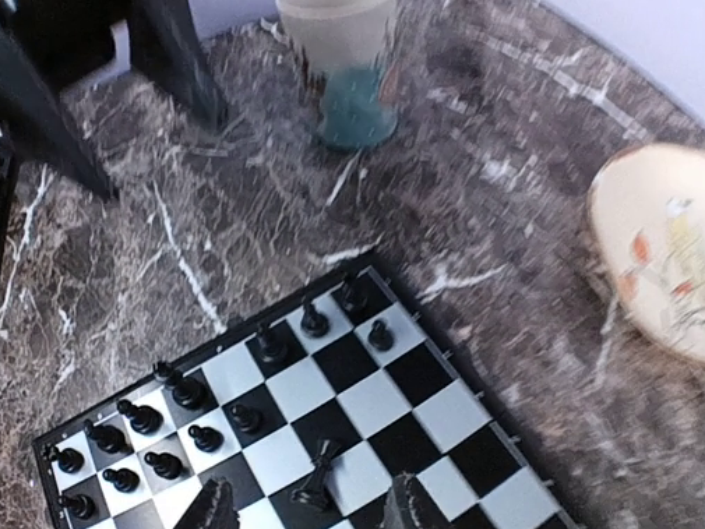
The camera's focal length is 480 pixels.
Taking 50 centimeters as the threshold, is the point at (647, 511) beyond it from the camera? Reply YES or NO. NO
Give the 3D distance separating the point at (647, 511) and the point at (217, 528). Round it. around 26 centimeters
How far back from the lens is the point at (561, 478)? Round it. around 24 centimeters
